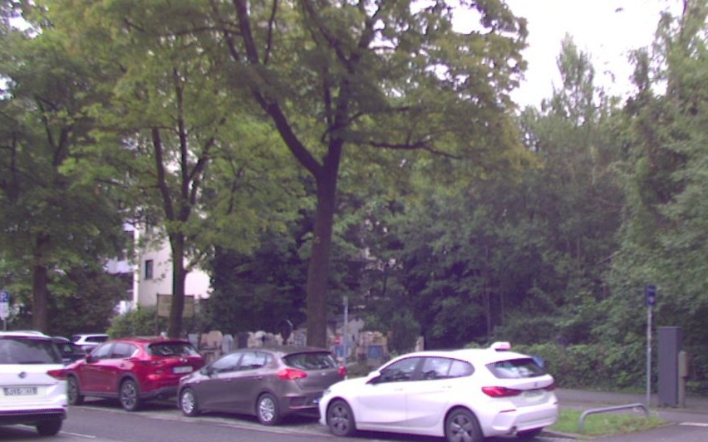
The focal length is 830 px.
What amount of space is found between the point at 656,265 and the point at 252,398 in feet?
35.4

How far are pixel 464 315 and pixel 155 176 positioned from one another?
1365 cm

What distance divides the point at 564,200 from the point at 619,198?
8.29 feet

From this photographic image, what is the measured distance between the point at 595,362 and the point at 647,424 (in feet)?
25.7

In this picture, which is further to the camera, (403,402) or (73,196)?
(73,196)

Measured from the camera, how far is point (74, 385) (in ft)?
39.2

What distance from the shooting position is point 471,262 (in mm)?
37072

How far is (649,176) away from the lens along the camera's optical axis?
943 inches

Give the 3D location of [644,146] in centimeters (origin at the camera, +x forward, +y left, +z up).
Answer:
(2681, -949, 236)

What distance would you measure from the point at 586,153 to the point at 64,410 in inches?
919

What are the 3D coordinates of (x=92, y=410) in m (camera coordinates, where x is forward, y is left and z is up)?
(12.05, 3.74, -2.65)

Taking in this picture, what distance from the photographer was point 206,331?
133ft

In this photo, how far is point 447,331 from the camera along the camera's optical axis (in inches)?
1499

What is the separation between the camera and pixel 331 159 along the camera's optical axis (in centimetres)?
1970

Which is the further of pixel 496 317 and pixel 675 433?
pixel 496 317

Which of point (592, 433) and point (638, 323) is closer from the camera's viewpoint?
point (592, 433)

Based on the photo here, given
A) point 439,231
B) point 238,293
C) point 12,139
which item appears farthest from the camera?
point 238,293

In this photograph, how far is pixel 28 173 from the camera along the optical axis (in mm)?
32480

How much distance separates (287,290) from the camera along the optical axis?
39.3 meters

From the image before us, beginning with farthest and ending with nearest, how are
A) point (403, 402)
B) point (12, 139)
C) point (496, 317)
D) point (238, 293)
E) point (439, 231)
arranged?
point (238, 293) → point (496, 317) → point (439, 231) → point (12, 139) → point (403, 402)

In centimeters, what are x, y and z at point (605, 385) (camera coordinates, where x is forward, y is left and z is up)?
(2084, -655, -415)

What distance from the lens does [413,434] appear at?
12610 millimetres

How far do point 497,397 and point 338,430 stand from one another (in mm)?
3294
